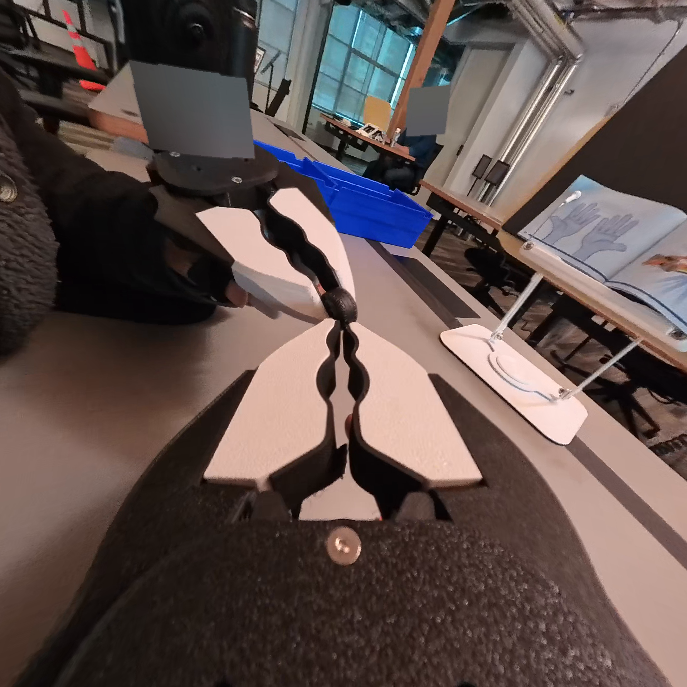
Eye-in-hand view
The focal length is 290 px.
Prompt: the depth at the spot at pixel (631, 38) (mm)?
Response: 3389 mm.

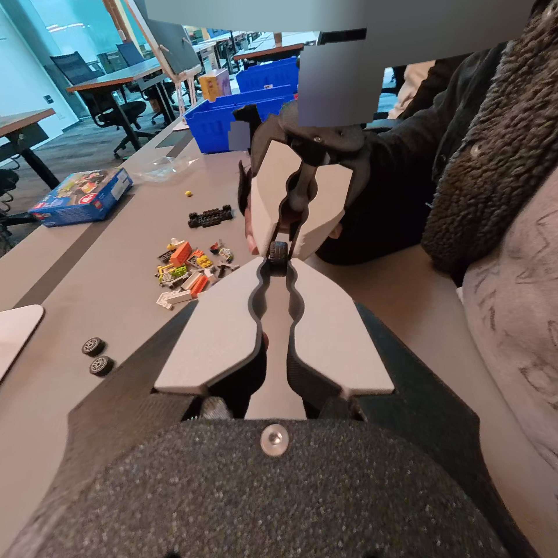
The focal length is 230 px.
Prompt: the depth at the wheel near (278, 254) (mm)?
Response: 139 mm.

